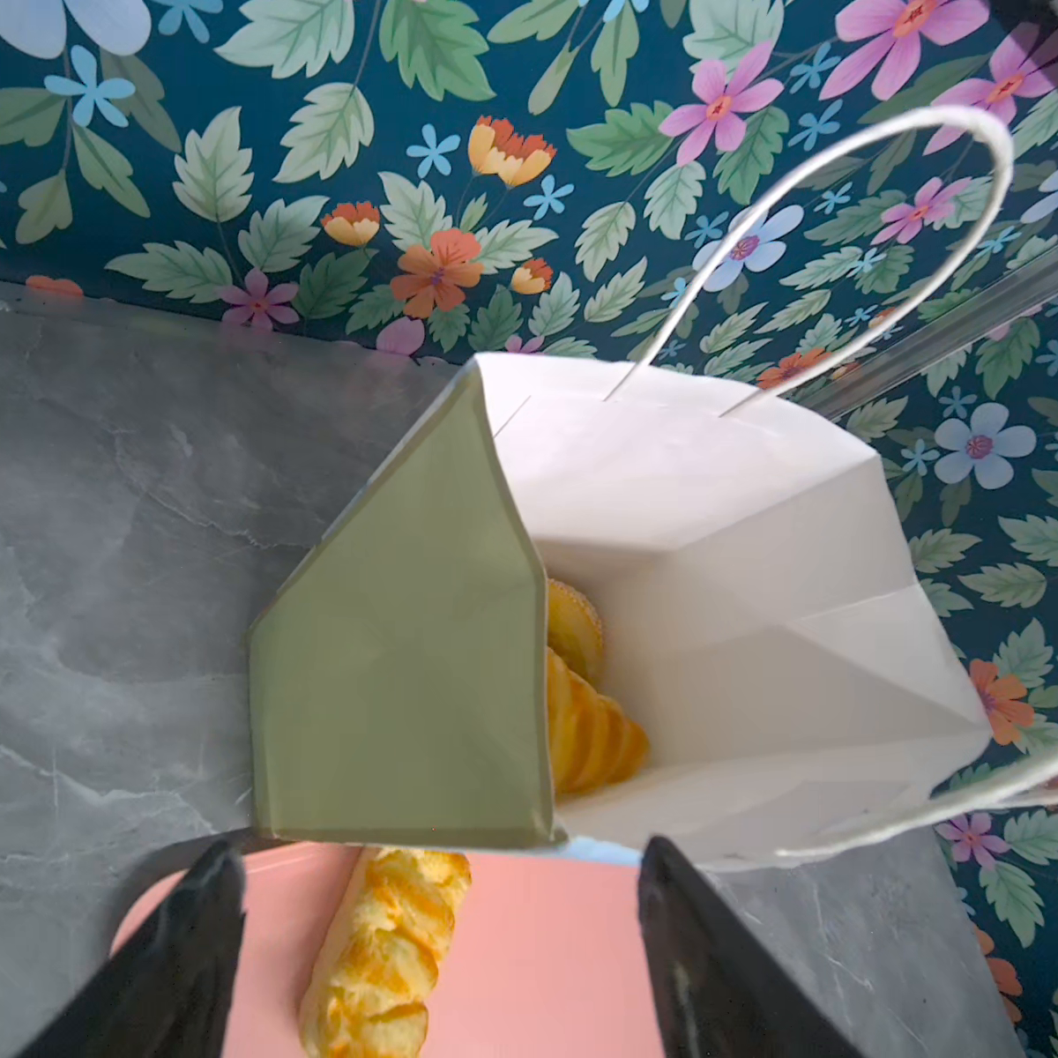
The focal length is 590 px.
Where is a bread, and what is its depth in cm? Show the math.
Position in the image: (389, 931)
Edge pixels: (325, 938), (438, 971)
Apparent size = √((438 - 325)² + (971 - 938)²) = 118 px
Actual size ≈ 6.1 cm
Distance = focal length × actual size / apparent size = 590 × 6.1 / 118 = 30.5 cm
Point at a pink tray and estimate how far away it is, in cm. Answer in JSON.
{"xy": [542, 989], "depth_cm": 37.2}
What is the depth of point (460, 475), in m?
0.17
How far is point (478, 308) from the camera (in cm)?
50.5
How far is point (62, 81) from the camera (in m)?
0.30
